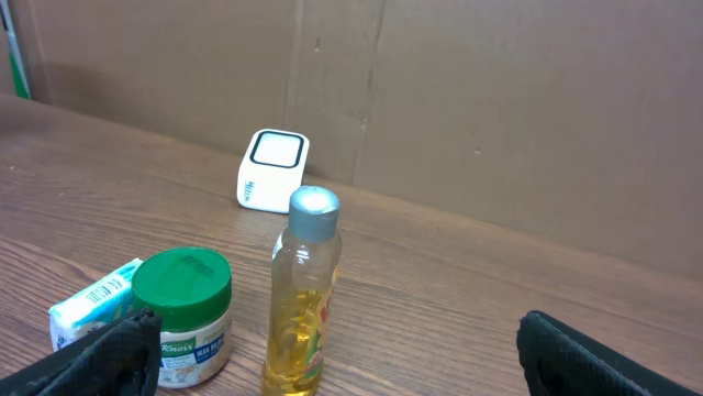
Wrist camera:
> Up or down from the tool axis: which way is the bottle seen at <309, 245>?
Down
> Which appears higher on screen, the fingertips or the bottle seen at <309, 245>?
The bottle seen at <309, 245>
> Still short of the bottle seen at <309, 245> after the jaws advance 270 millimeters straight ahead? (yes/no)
No
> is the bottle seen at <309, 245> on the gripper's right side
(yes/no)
No
